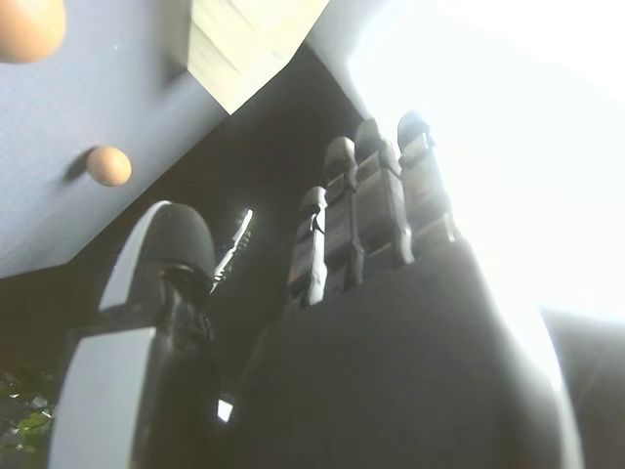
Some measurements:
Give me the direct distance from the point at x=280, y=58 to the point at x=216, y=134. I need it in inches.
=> 19.6 inches
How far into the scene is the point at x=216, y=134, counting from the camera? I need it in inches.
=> 33.8 inches
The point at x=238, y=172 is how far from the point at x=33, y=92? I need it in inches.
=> 26.8 inches
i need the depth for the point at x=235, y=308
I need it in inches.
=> 37.1 inches
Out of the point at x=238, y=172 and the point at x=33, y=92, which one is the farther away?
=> the point at x=238, y=172
